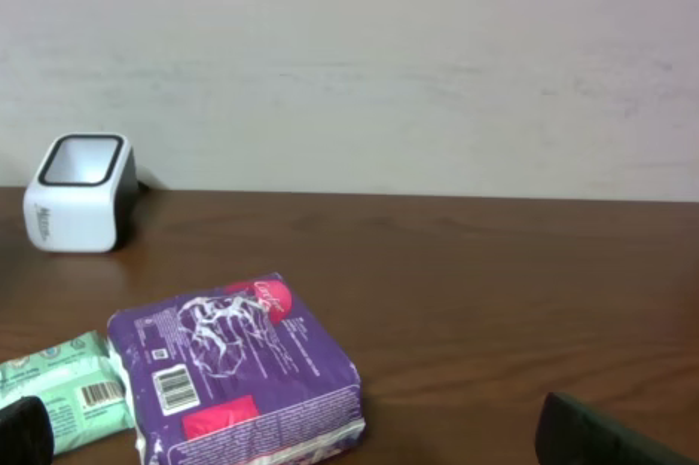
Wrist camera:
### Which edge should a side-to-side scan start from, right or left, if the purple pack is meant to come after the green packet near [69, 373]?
left

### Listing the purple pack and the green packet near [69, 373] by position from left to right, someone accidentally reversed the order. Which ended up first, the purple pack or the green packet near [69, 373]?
the purple pack

